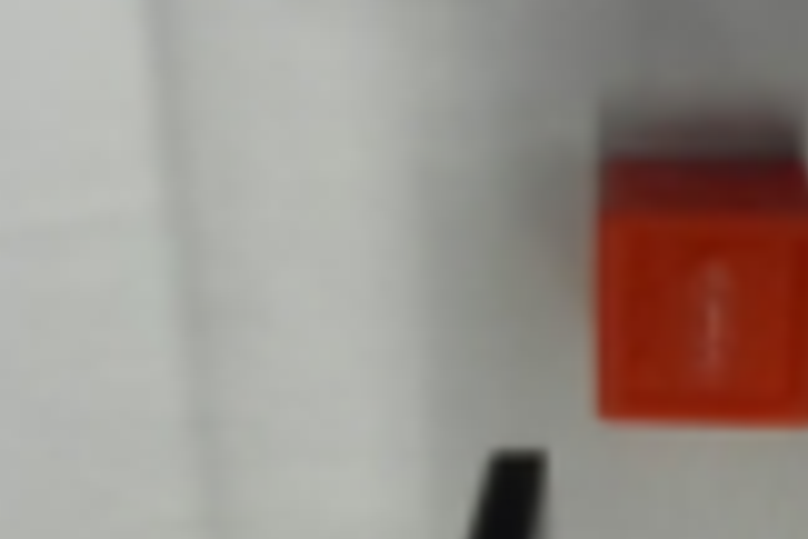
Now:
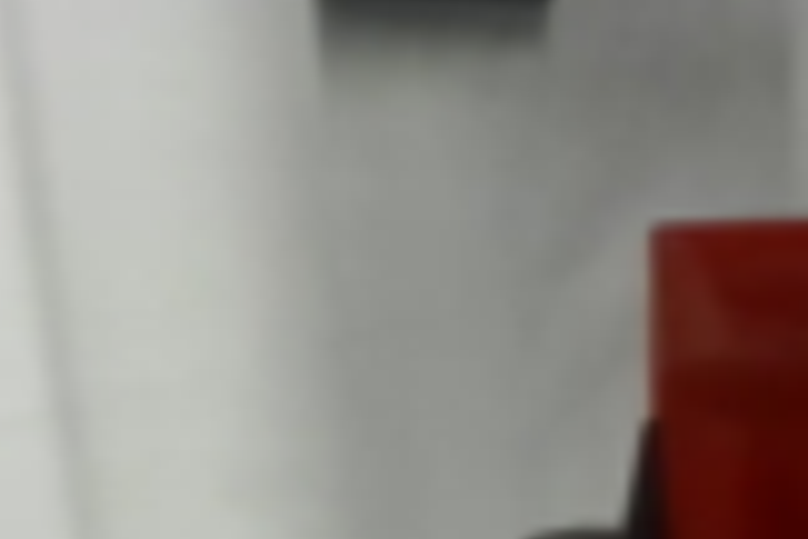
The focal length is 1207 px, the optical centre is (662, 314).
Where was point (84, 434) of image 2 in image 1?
[62, 267]
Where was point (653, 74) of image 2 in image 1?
out of view
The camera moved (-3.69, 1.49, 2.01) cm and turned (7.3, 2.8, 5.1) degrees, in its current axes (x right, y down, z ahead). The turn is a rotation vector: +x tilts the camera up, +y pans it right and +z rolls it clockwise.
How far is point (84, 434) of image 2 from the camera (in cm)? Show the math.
Same point in image 1: (62, 267)
Lens distortion: small
Corrected for the turn = (62, 267) rotated by (-7.3, -2.8, -5.1) degrees = (-12, 480)
Shift in x = -12 - 84 = -96 px
Pixels from centre = -12 - 662 = -674 px
Depth = (focal length * move right - pixels from centre * move ahead) / shift = (1207 * (-3.69) - (-674) * 2.01) / (-96) = (-4453.83 - (-1354.74)) / (-96) = -3099.09 / (-96) = 32.3 cm
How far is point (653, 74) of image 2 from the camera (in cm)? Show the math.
Same point in image 1: out of view, so can't triangulate
Depth by eye: about 30.4 cm
